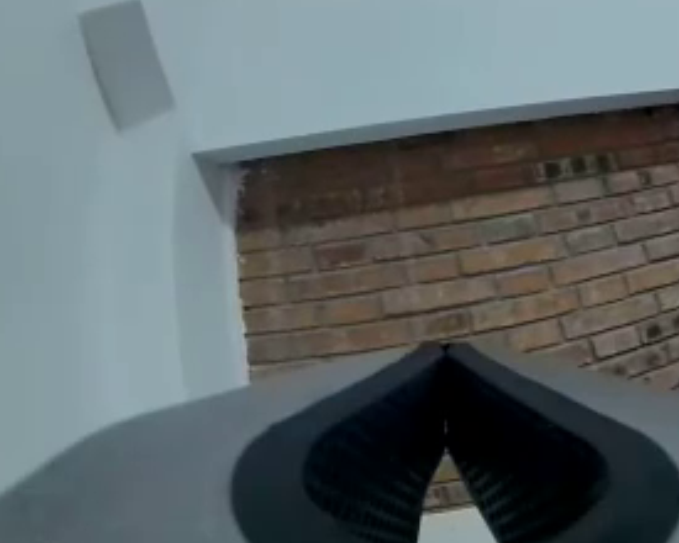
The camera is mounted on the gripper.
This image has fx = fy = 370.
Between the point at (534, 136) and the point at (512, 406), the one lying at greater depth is the point at (534, 136).
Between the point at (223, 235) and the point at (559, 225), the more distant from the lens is the point at (223, 235).
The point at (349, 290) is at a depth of eighty centimetres.
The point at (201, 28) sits seventy-two centimetres from the camera.
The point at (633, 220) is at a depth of sixty-eight centimetres.
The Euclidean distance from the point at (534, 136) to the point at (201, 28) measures eighty-one centimetres.
